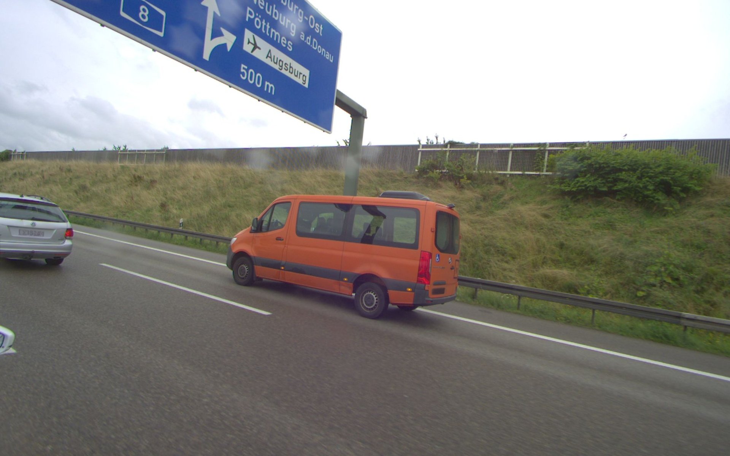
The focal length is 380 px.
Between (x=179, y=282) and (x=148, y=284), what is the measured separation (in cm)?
68

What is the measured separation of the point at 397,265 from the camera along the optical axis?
23.2ft

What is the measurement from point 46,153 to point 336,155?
190ft

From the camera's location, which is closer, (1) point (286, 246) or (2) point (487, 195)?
(1) point (286, 246)

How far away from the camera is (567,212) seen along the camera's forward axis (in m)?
17.8

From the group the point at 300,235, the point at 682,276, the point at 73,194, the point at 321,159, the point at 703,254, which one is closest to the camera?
the point at 300,235

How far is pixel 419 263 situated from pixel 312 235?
8.47 feet

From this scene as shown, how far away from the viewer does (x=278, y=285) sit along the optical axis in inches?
336

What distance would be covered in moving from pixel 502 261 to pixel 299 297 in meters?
10.1

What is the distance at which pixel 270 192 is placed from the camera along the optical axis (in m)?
28.5

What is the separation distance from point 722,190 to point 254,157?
33.1 meters

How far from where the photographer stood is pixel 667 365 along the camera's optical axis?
6.71 metres

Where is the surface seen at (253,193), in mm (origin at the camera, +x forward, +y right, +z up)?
(28860, -8742, 3315)

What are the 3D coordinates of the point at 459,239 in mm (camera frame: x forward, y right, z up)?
(6519, 1622, -15)

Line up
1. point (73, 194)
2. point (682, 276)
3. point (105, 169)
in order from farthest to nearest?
point (105, 169) > point (73, 194) > point (682, 276)

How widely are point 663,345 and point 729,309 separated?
4.64 m

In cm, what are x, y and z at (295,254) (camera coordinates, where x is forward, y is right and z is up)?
(838, -160, -34)

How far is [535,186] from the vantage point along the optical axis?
2100cm

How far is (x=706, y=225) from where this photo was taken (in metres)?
15.0

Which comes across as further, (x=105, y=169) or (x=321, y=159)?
(x=105, y=169)

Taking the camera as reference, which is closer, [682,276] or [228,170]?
[682,276]

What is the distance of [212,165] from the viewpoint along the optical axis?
128 ft

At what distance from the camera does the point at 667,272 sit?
1301cm
